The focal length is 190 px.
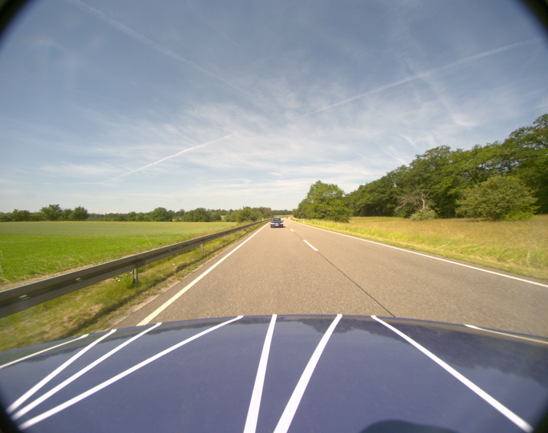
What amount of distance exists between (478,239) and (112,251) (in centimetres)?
3059

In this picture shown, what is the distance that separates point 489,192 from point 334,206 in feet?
123

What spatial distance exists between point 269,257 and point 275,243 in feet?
12.7

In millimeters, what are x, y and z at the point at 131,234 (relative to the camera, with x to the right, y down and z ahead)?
(-30386, 3454, 40837)

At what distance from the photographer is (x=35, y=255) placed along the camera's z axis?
1938 centimetres

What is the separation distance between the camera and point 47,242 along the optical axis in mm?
29920

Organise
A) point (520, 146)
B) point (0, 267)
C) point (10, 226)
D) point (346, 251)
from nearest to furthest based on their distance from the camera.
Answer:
point (346, 251) → point (0, 267) → point (520, 146) → point (10, 226)

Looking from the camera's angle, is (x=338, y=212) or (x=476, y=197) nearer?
(x=476, y=197)

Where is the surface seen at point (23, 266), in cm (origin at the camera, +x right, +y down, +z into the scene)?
(-1991, 379, 1526)

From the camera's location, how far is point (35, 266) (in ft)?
49.1

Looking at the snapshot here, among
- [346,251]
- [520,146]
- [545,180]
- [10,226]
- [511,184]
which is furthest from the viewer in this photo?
[10,226]

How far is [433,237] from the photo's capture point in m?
12.4

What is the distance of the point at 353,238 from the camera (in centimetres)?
1389

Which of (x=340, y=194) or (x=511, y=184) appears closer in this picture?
(x=511, y=184)

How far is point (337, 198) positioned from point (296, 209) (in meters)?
20.9

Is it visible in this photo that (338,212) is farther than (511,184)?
Yes

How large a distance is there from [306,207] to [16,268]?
63758mm

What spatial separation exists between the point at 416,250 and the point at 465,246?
235cm

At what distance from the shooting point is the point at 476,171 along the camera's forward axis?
153ft

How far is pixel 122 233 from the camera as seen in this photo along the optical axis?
42.8m

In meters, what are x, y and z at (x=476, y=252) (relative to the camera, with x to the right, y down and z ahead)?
(8.22, 1.37, 7.86)

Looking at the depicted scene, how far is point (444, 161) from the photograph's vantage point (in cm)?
5580

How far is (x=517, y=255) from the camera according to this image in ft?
21.6
